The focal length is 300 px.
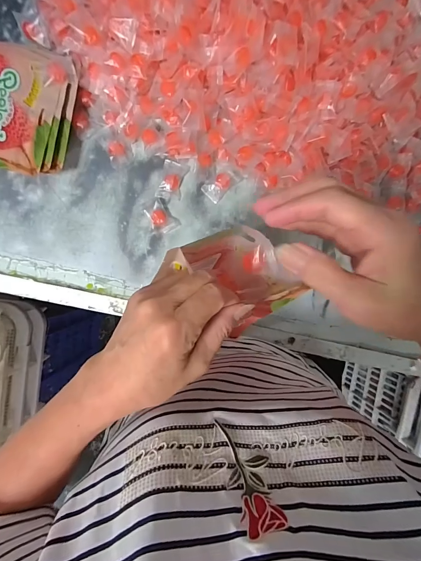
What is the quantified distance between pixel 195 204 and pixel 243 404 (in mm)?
296

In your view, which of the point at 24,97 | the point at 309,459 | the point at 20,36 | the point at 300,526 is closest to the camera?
the point at 300,526

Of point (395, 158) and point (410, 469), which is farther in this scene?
point (395, 158)

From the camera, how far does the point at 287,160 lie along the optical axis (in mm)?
430

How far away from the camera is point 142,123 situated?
1.393 ft

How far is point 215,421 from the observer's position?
23.9 cm

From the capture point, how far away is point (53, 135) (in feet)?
1.283

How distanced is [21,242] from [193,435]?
1.192 ft

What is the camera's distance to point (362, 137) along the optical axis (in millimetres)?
412

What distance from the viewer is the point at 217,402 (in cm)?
25.6

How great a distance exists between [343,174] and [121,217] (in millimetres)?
328

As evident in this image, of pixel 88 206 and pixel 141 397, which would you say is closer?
pixel 141 397

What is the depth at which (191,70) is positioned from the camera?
14.99 inches

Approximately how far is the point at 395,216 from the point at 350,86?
320mm

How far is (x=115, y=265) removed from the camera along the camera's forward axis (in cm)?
43.1

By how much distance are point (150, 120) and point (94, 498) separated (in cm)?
44.0

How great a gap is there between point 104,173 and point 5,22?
0.251 metres

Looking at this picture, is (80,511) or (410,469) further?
(410,469)

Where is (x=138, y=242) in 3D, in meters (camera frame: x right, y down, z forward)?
(-0.106, -0.057, 0.435)

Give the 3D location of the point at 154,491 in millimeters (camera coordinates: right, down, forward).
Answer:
(-36, 135, 190)

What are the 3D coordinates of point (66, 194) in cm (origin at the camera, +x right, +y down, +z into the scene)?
(-20.7, -12.4, 42.6)

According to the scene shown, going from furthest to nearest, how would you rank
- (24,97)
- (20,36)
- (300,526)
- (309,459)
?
(20,36) → (24,97) → (309,459) → (300,526)

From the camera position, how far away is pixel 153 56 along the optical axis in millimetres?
389
